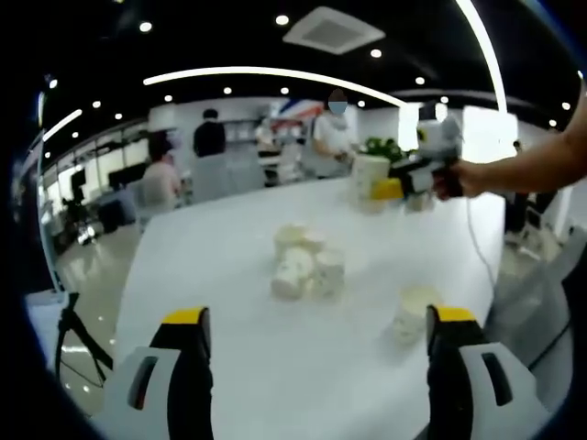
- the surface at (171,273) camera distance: 39.7 centimetres.
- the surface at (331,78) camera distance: 329.7 centimetres.
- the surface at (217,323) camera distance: 28.4 centimetres.
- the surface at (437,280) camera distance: 37.0 centimetres.
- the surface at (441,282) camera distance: 36.2 centimetres.
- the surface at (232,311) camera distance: 31.4 centimetres.
